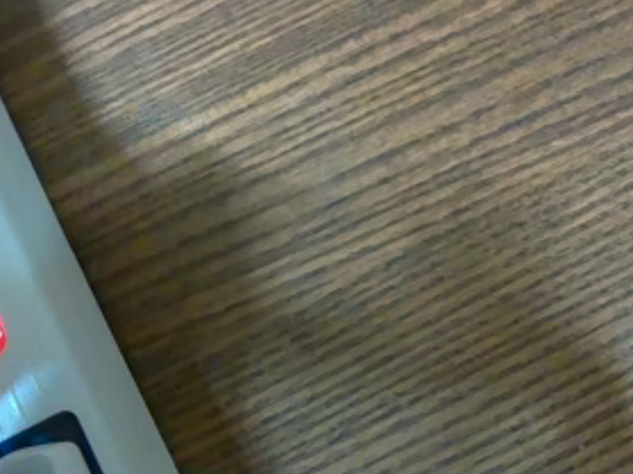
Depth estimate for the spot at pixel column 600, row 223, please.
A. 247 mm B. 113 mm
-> B.
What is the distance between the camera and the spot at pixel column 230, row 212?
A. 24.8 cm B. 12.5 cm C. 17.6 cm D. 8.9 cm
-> B.
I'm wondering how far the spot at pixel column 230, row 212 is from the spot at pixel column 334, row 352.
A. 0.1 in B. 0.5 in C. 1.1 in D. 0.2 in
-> C.
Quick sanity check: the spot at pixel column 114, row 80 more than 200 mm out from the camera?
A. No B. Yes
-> A.
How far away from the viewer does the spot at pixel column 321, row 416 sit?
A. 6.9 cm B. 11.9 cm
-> B.
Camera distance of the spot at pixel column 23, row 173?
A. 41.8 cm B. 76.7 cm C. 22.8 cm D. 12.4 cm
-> D.
